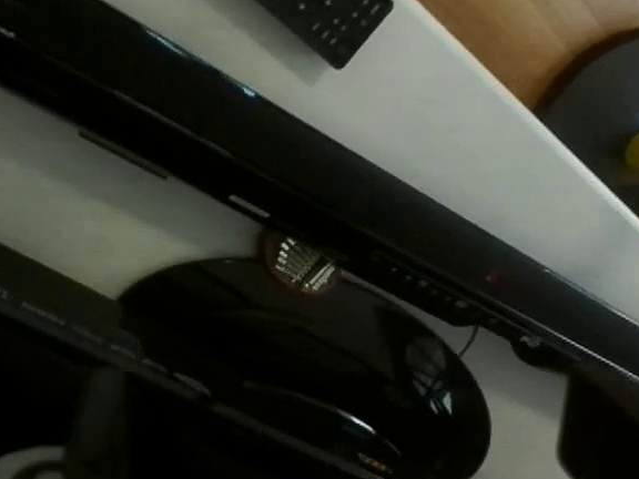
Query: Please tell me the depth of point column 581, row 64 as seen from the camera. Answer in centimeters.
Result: 142.6 cm.
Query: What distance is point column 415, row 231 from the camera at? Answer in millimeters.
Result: 590 mm.
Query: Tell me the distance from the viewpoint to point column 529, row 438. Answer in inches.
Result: 31.7 in.
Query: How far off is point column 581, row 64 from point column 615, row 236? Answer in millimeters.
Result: 779 mm.
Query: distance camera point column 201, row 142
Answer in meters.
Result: 0.489 m.
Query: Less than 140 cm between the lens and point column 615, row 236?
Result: Yep.
